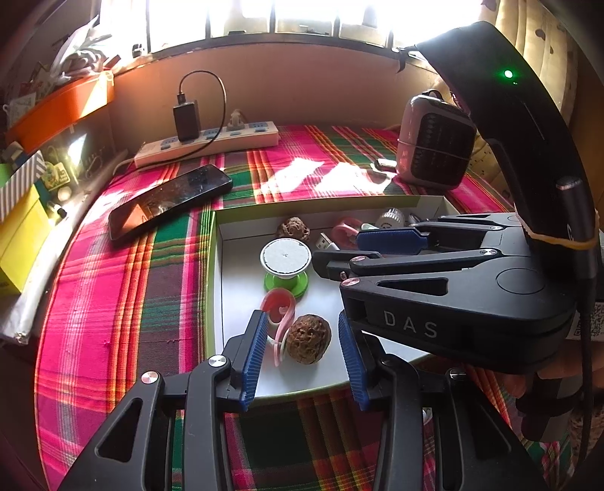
Suppose a laser rangefinder on the camera measures both. Which reflection returns sooner, the dark phone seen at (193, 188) or the walnut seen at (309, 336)?
Answer:
the walnut
Suppose a laser rangefinder on the camera measures both. Which reflection returns sooner, the dark phone or the walnut?
Answer:
the walnut
If a robot misplaced the walnut onto the dark phone's location, which direction in the image fixes it, right or left?
Answer:
right
In image coordinates where x increases rightward, what sign, negative or positive, does the horizontal displacement from the dark phone to the walnut have?
Answer:
positive
After applying np.flipud to the image, which would appear higher, the dark phone or the walnut?
Answer:
the walnut
